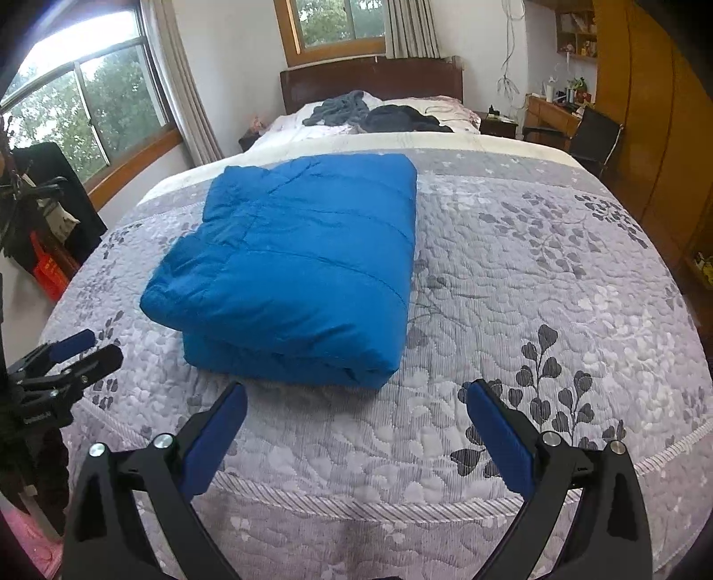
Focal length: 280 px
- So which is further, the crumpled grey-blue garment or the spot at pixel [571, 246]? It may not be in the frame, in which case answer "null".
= crumpled grey-blue garment
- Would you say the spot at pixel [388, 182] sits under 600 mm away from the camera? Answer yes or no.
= Yes.
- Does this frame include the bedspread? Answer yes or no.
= Yes.
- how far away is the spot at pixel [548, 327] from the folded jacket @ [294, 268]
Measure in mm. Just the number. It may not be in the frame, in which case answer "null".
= 257
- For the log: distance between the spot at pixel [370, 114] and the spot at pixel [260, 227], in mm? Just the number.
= 795
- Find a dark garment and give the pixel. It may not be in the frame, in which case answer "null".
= [401, 119]
